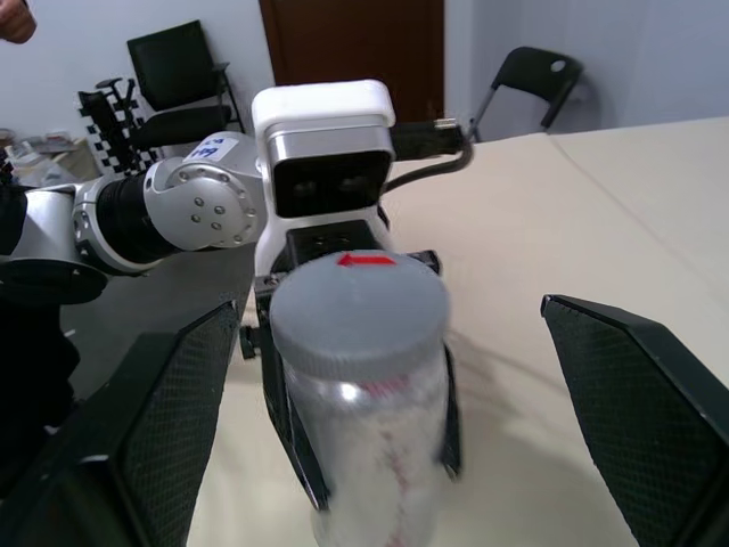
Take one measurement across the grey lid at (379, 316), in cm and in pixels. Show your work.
Real size ≈ 4.3 cm
Opposite edges: (270, 316), (447, 316)
Size in the image = 447 − 270 = 177 px
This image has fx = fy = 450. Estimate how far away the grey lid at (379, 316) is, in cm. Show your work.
Depth = focal length × real size ÷ size in the image = 450 × 4.3 ÷ 177 = 10.9 cm
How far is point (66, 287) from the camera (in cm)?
29.1
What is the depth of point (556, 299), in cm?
9.7
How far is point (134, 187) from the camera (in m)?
0.265
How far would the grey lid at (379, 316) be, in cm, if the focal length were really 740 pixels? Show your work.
Depth = focal length × real size ÷ size in the image = 740 × 4.3 ÷ 177 = 18.0 cm
